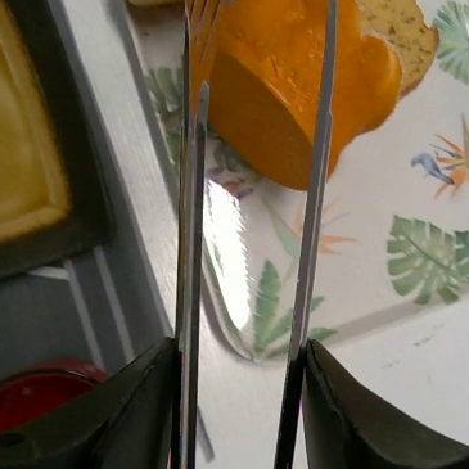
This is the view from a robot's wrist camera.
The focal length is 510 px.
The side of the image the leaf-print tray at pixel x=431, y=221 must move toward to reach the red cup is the left.
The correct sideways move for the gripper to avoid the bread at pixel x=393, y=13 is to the left.
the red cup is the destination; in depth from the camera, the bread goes closer
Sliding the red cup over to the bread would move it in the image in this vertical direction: up.
